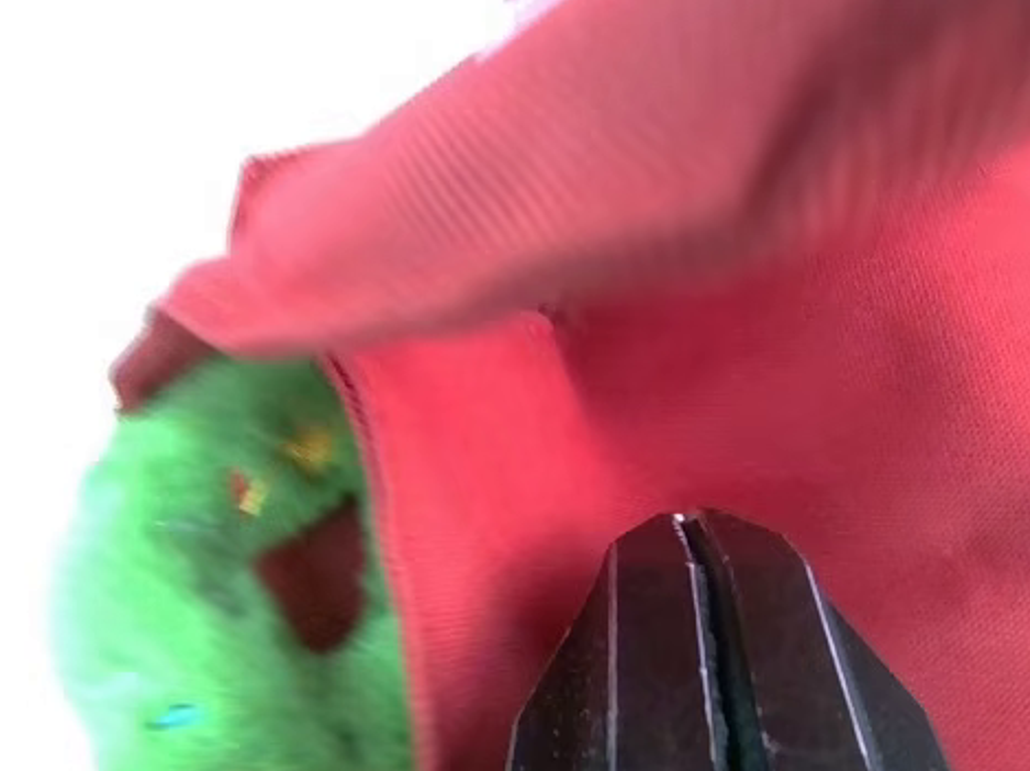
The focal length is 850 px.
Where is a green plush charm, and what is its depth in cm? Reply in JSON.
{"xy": [247, 717], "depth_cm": 8.2}
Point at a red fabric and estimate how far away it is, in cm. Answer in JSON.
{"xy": [998, 387], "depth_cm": 11.0}
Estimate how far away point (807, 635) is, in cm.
6.8
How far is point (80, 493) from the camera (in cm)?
9.0
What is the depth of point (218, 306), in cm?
9.1
